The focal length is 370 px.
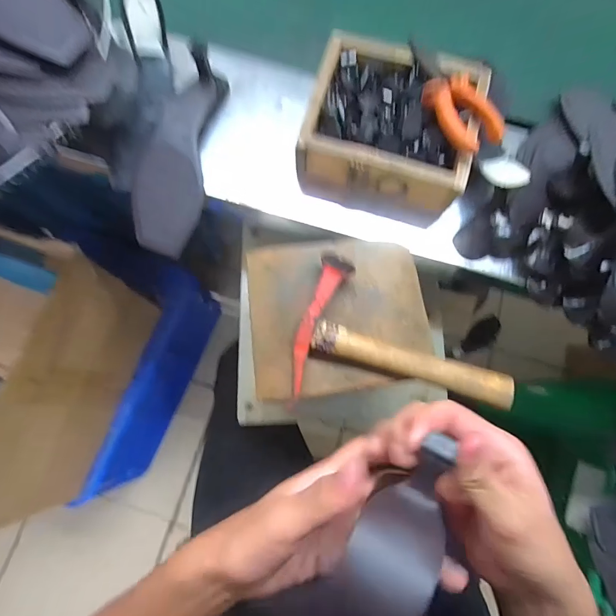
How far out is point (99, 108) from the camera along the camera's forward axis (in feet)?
1.443

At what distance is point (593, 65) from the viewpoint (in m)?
1.248

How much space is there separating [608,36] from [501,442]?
1.655m

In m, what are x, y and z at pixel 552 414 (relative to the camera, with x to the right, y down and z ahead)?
(0.547, 0.238, 0.830)

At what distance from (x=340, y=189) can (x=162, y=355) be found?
2.135 feet

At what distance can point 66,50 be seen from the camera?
1.171 ft

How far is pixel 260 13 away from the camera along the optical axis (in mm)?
708

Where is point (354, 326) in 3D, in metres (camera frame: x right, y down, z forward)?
(0.046, 0.018, 0.368)

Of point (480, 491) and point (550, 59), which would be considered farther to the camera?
point (550, 59)

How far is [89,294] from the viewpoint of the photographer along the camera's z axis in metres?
0.617

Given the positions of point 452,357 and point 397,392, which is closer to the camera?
point 397,392

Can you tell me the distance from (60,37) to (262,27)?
1.608ft

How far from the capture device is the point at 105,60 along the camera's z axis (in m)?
0.388

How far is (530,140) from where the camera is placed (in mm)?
462

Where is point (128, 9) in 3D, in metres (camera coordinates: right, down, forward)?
(-0.212, -0.353, 0.437)

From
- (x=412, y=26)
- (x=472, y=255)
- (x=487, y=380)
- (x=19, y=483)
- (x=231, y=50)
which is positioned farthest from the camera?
(x=412, y=26)

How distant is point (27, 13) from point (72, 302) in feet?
1.234

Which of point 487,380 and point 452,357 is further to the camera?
point 452,357

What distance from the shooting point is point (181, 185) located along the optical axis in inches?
16.95

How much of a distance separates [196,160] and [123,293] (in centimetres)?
39.8

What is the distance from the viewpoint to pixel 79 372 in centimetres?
65.7

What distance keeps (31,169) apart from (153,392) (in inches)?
25.24

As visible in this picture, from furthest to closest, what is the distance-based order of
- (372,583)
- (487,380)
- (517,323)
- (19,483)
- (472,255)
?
(517,323) > (19,483) > (472,255) > (487,380) > (372,583)
